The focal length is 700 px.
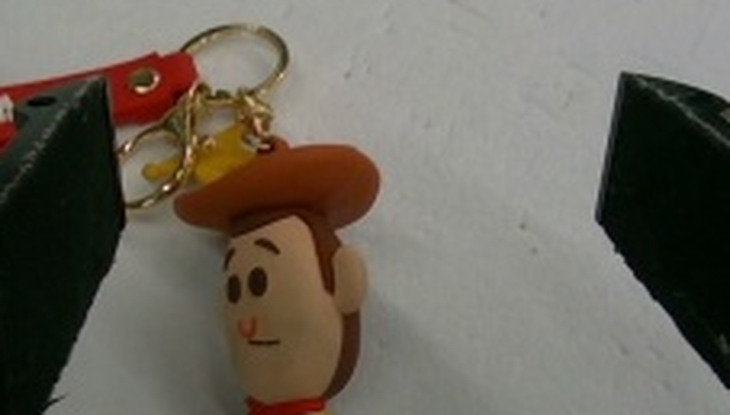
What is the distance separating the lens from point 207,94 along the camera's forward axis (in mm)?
164

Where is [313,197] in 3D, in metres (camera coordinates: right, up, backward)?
(-0.010, 0.002, -0.131)

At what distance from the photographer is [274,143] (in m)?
0.15

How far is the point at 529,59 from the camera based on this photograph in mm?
189

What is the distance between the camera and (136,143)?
0.16m

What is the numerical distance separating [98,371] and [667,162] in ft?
0.34

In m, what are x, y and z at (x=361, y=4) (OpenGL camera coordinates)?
(-0.001, 0.057, -0.194)

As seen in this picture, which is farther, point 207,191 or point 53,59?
point 53,59

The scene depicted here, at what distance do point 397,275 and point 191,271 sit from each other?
0.04 meters

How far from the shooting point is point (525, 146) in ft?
0.57

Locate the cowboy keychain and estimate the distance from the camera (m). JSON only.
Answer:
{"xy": [294, 304], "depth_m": 0.122}

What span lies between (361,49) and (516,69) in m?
0.04

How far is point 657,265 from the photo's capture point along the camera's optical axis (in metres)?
0.10

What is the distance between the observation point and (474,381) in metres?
0.14

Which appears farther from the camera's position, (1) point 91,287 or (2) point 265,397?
(2) point 265,397

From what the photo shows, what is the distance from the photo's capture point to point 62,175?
87mm

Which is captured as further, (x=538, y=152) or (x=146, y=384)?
(x=538, y=152)

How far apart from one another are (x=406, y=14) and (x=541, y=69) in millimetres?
40
